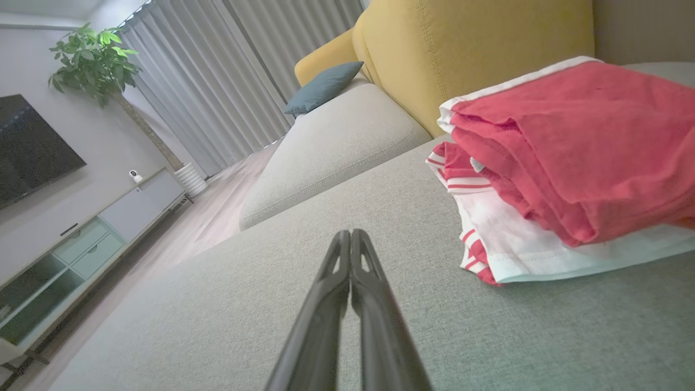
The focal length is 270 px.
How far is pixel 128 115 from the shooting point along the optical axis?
3.019 metres

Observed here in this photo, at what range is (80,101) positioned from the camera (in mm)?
2562

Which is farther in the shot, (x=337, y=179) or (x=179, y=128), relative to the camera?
(x=179, y=128)

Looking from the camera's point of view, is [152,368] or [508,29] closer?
[152,368]

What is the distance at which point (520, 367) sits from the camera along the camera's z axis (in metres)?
0.144

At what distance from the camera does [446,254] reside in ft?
0.717

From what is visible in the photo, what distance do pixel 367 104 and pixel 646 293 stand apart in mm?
940

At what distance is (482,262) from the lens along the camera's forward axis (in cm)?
18.6

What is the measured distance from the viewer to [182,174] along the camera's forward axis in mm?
3142

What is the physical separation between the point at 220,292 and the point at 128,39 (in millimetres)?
4415

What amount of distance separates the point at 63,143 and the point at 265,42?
235.1 cm

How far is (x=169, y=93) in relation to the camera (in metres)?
3.482

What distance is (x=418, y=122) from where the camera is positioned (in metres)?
0.716

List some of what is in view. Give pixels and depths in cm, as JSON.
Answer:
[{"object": "pale low cabinet", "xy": [81, 244], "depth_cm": 187.9}]

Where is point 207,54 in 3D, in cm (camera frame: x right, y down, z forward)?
(-175.4, -203.5, 327.9)

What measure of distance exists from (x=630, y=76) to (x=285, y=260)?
352 millimetres

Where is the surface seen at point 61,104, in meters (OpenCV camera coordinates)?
(-2.702, -1.063, 2.375)

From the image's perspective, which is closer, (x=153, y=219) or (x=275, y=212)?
(x=275, y=212)
